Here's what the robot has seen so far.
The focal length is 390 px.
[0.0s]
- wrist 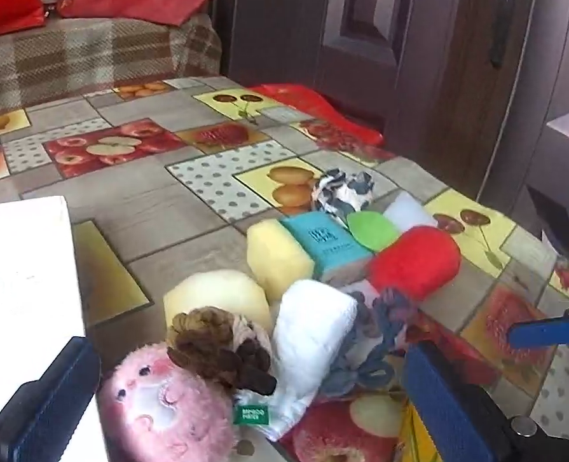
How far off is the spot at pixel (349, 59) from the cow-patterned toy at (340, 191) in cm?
60.8
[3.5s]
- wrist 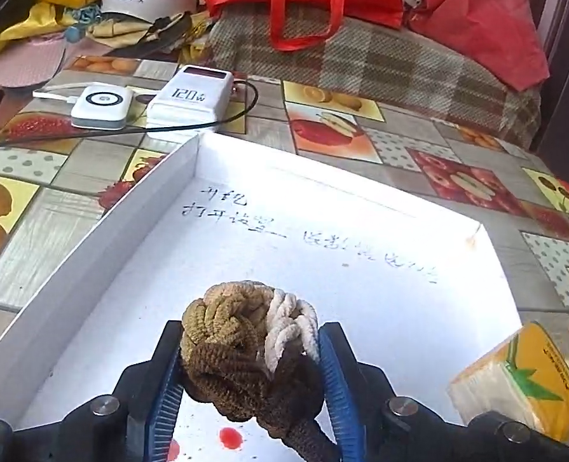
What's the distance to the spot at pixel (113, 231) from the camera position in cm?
20.2
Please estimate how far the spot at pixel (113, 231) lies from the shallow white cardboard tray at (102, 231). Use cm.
1.2
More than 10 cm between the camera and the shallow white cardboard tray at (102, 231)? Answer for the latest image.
yes
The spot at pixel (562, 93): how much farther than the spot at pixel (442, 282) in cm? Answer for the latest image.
41.2
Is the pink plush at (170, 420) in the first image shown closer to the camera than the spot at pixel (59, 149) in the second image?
yes
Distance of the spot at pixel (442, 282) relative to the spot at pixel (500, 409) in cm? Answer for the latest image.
18.6
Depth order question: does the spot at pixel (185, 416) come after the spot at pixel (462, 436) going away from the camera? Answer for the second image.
yes
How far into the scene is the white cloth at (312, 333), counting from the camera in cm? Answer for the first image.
18.6
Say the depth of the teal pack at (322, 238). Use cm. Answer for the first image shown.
30.2
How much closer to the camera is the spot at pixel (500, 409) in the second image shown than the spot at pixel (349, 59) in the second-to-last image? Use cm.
71.5
